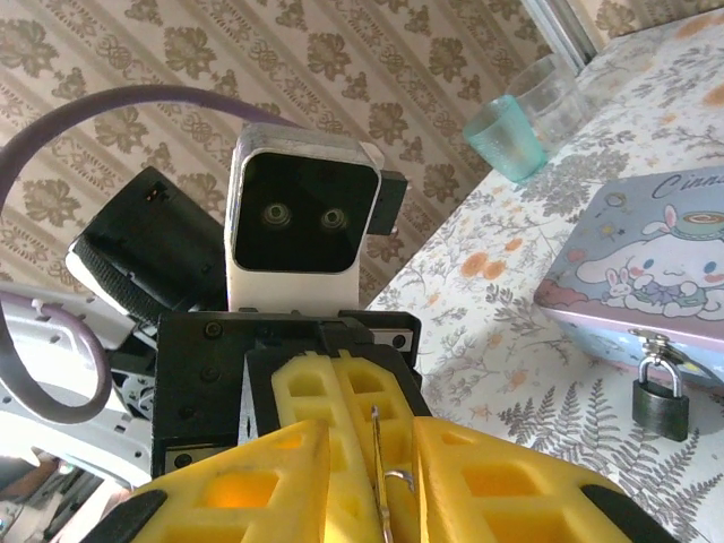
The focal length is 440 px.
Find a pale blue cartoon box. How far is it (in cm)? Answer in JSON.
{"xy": [639, 265], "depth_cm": 28.3}
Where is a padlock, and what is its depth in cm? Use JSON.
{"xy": [660, 406], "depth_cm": 26.6}
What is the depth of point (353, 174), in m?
0.13
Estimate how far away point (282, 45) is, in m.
0.64
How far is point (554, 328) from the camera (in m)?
0.40
